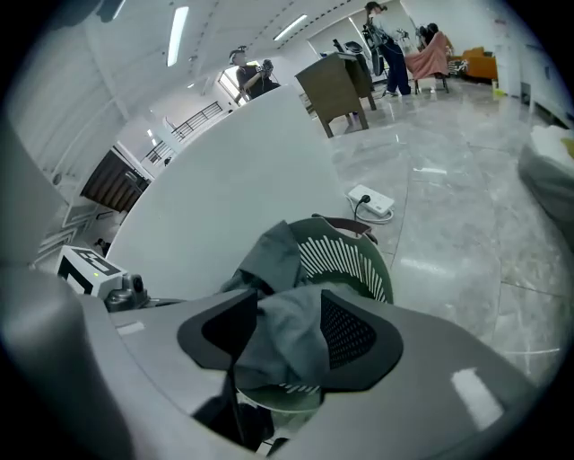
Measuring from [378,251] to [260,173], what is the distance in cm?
29.1

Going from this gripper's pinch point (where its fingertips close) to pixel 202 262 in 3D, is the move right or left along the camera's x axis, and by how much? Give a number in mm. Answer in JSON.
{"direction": "left", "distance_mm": 180}

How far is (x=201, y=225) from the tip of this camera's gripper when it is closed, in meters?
0.23

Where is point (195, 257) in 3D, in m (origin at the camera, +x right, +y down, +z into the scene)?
(-0.195, 0.068, 0.252)

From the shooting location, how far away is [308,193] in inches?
17.11

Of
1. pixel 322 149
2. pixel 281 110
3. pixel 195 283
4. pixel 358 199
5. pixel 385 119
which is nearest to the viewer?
pixel 195 283

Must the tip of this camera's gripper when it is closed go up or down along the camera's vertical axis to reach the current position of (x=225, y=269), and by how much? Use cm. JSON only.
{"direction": "down", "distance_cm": 5.2}

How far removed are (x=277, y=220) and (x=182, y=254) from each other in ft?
0.81

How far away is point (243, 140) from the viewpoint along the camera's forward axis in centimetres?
26.9

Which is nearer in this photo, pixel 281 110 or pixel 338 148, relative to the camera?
pixel 281 110

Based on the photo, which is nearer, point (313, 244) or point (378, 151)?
point (313, 244)

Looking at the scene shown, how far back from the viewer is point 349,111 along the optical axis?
937 mm

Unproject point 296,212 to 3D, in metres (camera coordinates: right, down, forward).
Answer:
(0.027, -0.040, 0.416)

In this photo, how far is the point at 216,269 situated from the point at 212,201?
6.14 inches

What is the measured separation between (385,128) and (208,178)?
1.38m

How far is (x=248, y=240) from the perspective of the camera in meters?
0.33

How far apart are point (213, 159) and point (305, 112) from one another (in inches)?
12.92

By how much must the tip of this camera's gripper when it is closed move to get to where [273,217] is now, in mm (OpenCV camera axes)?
(-30, -73, 260)

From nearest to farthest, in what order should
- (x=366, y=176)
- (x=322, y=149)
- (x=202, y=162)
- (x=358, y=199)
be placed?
(x=202, y=162)
(x=322, y=149)
(x=358, y=199)
(x=366, y=176)

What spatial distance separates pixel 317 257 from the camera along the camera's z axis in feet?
1.25

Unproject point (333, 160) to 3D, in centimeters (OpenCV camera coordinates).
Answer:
(35.5, -50.5, 96.7)

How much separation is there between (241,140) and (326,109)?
1.28m

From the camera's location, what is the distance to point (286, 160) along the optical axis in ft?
1.16

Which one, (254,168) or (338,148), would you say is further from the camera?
(338,148)

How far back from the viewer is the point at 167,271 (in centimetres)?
21.5

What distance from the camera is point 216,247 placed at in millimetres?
280

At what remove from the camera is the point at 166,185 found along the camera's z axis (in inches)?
7.64
